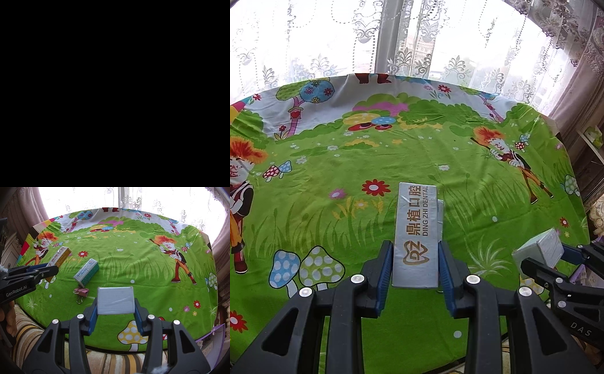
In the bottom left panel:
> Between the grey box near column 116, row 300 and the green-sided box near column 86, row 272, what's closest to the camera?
The grey box.
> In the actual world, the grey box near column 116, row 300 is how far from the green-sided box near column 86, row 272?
0.126 m.
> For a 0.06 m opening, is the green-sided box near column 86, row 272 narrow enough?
Yes.
